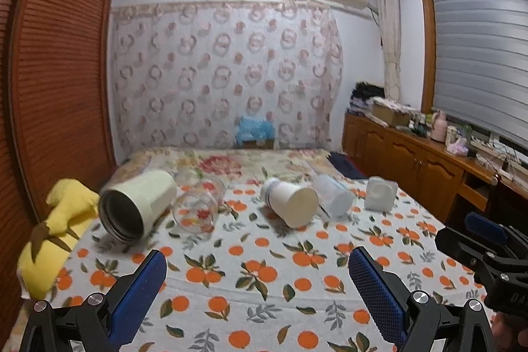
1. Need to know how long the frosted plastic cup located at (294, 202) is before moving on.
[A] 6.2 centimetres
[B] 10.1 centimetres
B
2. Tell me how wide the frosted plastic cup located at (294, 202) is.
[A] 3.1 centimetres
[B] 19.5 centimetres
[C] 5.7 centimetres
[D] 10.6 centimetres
C
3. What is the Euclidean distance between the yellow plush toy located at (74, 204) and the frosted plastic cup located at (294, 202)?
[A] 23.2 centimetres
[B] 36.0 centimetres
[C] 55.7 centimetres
C
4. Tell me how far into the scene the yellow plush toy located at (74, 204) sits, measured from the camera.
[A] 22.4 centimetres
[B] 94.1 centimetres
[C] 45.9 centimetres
C
